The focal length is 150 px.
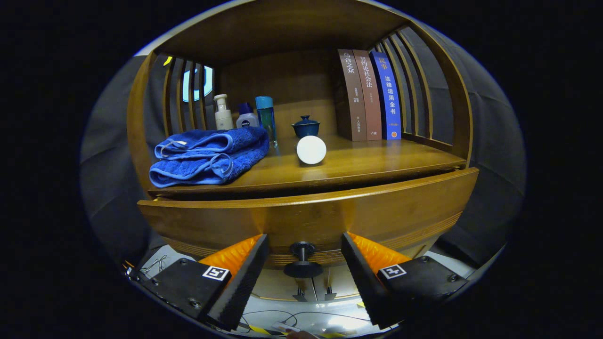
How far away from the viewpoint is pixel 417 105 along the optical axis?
238 mm

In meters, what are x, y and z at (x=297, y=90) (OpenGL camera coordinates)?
(-0.022, 0.303, -0.411)

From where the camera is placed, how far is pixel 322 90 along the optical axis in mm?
409

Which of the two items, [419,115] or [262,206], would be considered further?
[419,115]

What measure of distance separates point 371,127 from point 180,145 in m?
0.367

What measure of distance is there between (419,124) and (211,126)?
0.563 metres

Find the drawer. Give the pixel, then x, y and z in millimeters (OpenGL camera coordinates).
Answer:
[311, 219], at (5, -41, -123)

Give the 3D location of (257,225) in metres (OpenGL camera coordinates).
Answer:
(-0.042, -0.051, -0.125)

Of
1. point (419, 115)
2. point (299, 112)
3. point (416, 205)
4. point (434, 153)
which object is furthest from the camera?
point (299, 112)

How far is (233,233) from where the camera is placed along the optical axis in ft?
0.424

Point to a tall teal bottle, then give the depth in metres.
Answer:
[266,117], 0.325 metres

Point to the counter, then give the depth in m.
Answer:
(377, 162), 0.178 m

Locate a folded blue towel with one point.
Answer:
(209, 155)

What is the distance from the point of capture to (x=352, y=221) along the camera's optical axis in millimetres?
125

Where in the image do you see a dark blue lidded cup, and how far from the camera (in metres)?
(305, 126), 0.346 metres

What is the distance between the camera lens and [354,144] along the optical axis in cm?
29.3

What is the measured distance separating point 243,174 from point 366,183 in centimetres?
14.6

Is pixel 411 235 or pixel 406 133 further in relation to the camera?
pixel 406 133

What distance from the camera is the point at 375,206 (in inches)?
4.73

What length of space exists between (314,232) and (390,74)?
0.391m

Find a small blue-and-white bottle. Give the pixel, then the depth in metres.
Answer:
(247, 116), 0.346 metres

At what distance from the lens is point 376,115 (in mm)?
291

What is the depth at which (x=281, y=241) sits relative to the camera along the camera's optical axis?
0.436 ft
